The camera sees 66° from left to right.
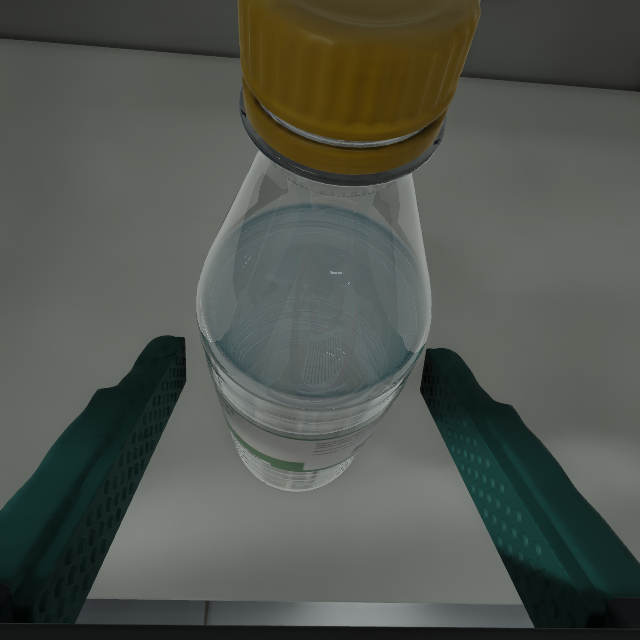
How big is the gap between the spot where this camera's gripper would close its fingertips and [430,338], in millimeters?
134

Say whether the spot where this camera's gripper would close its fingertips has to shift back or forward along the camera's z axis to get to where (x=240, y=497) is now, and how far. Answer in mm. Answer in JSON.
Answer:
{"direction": "forward", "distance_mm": 67}

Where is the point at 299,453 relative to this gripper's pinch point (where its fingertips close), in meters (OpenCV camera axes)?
(-0.002, 0.027, -0.014)

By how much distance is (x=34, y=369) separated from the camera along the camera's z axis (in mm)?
255

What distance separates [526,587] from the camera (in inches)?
3.58

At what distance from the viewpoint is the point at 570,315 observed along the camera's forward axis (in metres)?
0.297

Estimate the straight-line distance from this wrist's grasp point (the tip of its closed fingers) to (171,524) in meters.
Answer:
0.118

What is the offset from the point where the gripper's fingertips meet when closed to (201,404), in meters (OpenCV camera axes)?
(-0.057, 0.029, 0.086)

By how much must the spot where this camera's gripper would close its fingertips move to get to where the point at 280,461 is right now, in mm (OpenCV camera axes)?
(-9, 33, 1)

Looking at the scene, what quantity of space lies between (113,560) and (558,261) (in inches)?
11.87

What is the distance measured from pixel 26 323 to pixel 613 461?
323mm

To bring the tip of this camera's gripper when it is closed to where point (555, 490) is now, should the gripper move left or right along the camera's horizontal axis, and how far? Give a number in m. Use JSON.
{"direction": "right", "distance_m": 0.052}

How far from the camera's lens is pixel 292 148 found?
0.068 meters

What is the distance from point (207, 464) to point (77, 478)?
0.504 feet

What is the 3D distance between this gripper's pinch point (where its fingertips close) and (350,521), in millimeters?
106

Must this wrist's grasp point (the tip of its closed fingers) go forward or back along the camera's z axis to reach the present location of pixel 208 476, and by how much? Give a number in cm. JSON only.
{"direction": "forward", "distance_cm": 7.0}

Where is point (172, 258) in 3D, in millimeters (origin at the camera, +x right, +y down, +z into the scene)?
(-88, -37, 293)

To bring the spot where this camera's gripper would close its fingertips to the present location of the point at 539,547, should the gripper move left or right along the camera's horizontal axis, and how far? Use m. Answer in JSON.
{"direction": "right", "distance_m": 0.044}

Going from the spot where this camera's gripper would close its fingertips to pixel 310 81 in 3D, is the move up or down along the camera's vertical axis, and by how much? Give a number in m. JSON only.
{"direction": "up", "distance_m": 0.044}

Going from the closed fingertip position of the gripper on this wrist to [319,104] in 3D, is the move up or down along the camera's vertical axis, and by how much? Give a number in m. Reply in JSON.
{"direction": "up", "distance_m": 0.042}
